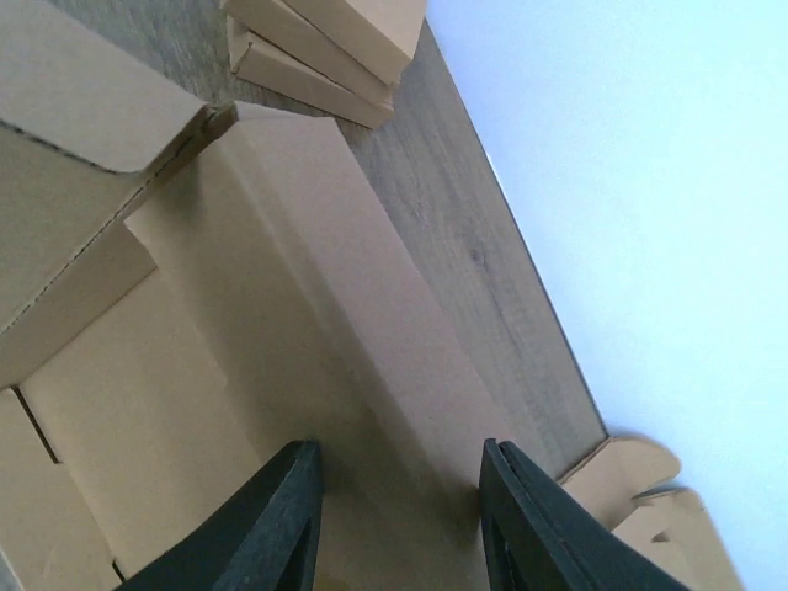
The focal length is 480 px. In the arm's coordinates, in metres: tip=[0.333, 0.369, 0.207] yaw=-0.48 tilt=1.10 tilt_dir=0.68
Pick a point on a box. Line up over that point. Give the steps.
Box: pixel (288, 24)
Spot straight below the gripper: (399, 468)
Error right in the image ≈ -0.004 m
Error up in the image ≈ 0.313 m
Image right, in the arm's axes = (cos(yaw), sin(yaw)) = (cos(-0.48), sin(-0.48)) = (0.887, -0.462)
Image up, in the arm's axes = (-sin(yaw), cos(yaw)) = (0.462, 0.887)
Move = error right × image right + error up × image up = -0.004 × (0.887, -0.462) + 0.313 × (0.462, 0.887) = (0.141, 0.279) m
Goal = tip + move = (0.333, 0.369) + (0.141, 0.279) = (0.474, 0.648) m
Length of the move = √(0.141² + 0.279²) = 0.313 m
Lined up to begin with (within 0.02 m)? 0.313 ≥ 0.02, so no
